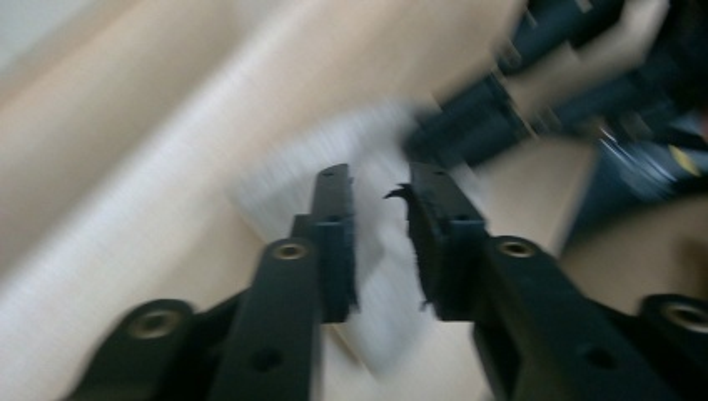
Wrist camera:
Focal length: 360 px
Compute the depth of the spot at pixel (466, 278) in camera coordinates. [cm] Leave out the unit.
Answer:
7.7
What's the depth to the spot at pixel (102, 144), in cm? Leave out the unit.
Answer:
13.5
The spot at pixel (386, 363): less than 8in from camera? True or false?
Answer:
True.
